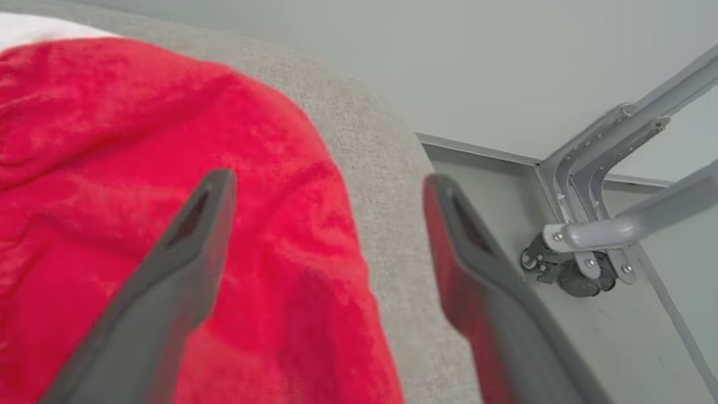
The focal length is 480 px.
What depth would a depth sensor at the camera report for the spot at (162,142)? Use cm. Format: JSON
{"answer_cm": 14.4}
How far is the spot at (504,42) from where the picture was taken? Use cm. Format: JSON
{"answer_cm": 58.2}
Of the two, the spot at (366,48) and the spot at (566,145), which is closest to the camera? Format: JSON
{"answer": "spot at (366,48)"}
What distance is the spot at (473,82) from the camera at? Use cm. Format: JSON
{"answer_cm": 63.6}
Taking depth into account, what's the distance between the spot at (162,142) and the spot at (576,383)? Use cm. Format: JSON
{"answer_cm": 12.7}
